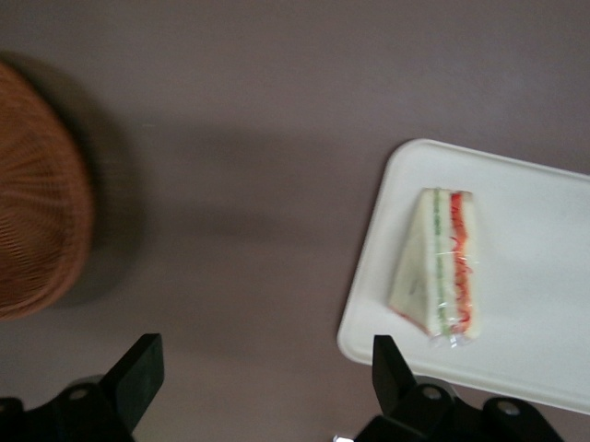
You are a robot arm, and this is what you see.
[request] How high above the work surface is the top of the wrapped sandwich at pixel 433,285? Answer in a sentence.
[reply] Its top is 10.7 cm up.
